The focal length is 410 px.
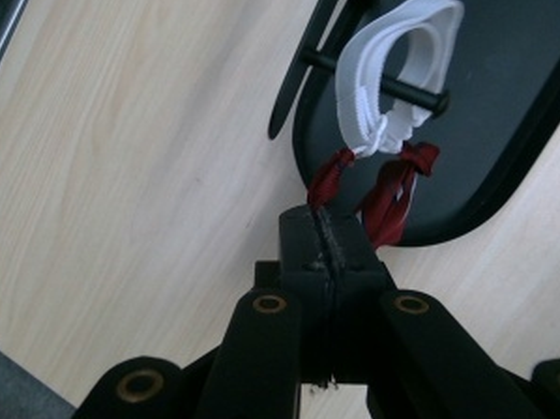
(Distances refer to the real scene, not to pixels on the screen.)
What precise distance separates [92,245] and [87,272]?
0.024 metres

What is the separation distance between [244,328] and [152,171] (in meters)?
0.281

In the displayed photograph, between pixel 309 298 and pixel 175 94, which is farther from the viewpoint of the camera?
pixel 175 94

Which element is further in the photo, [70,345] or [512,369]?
[70,345]

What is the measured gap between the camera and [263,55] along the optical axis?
30.4 cm

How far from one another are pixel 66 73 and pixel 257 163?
178 millimetres

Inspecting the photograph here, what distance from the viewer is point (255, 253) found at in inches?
12.43

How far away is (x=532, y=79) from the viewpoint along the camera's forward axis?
10.75 inches

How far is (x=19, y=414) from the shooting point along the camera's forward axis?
1.265m

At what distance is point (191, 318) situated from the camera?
0.329 meters

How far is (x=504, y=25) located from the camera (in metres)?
0.273

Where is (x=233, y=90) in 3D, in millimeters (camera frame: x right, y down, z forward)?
(-36, -91, 309)

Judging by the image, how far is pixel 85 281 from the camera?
343 millimetres

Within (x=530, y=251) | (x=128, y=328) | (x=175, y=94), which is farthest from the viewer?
(x=128, y=328)

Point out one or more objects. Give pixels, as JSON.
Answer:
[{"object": "red fabric", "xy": [326, 180]}]

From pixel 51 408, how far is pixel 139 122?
1.287 metres

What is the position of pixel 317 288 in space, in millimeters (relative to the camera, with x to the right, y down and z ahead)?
(8, 16, 82)

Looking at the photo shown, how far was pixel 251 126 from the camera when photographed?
309 mm
